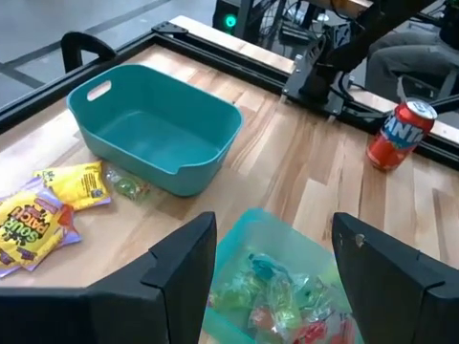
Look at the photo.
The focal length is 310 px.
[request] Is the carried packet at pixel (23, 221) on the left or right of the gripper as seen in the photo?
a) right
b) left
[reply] b
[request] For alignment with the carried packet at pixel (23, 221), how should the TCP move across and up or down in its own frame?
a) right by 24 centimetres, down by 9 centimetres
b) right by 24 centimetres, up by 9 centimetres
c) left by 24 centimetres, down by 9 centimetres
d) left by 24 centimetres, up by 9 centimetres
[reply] c
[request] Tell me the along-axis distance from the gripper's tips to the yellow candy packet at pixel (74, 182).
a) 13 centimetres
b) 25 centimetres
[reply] b
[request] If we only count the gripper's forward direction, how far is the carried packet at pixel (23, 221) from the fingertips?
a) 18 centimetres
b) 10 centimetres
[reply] a
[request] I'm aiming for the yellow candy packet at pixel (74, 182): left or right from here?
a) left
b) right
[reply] a
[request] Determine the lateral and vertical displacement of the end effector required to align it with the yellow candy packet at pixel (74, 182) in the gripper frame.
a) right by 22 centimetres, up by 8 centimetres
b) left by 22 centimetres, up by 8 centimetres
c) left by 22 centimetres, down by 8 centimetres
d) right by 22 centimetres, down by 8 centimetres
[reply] c
